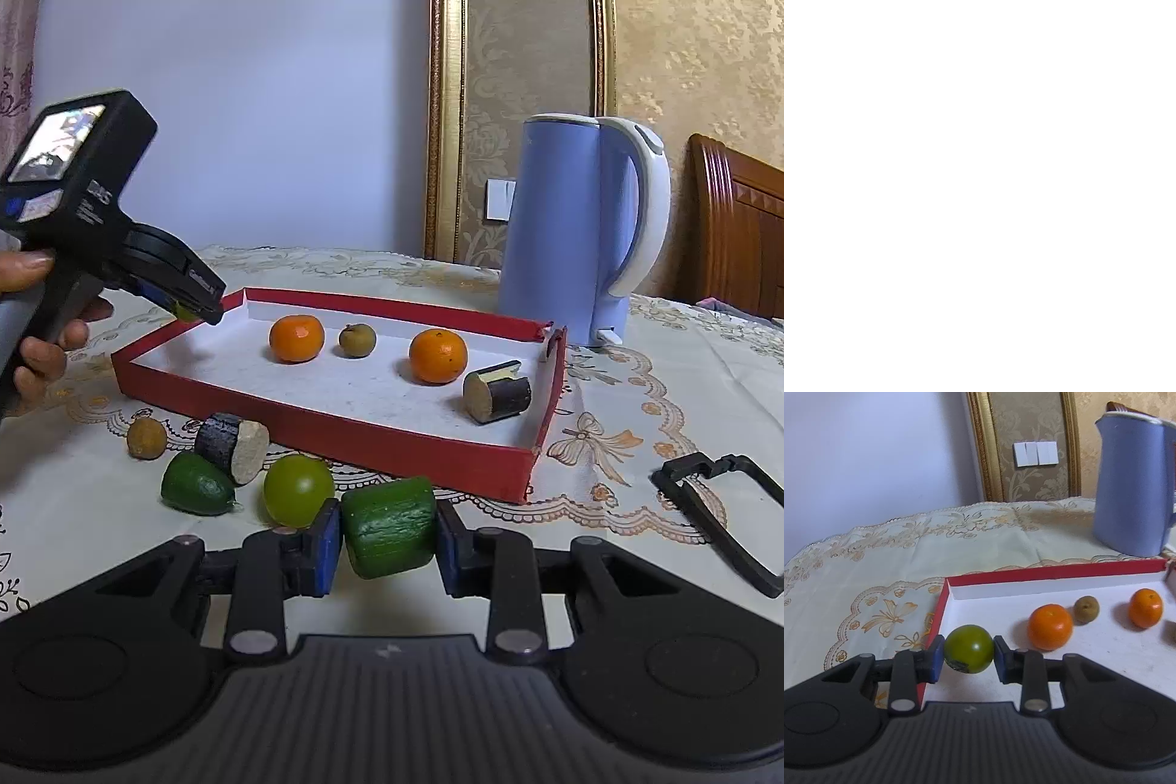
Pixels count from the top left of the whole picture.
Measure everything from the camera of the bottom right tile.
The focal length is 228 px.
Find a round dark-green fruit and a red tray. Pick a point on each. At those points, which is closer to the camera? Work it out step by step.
Round dark-green fruit: at (969, 647), depth ≈ 13.2 cm
Red tray: at (1053, 572), depth ≈ 25.8 cm
Comparison: 13.2 < 25.8
Answer: round dark-green fruit
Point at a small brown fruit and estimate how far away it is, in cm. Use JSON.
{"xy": [1085, 606], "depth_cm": 21.1}
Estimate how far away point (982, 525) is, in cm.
45.7
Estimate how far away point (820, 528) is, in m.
0.798
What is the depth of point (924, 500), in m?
0.838
